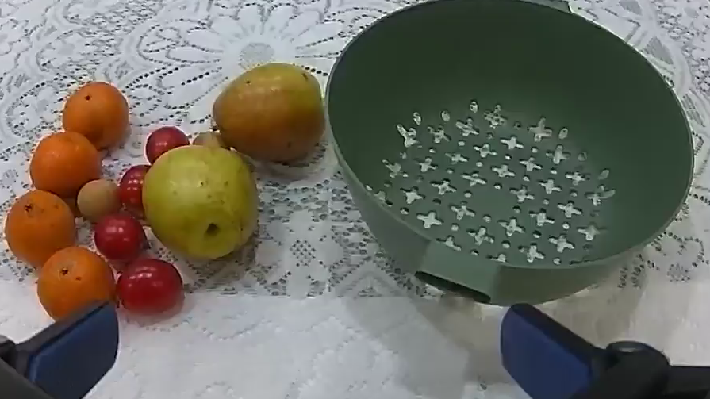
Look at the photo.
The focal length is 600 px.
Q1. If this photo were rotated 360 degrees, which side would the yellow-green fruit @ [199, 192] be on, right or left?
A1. Left

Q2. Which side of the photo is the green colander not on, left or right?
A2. Left

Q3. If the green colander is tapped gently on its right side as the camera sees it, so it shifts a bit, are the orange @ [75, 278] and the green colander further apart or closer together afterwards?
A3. Closer together

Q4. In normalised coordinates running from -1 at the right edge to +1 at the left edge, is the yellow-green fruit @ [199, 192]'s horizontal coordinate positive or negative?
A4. Positive

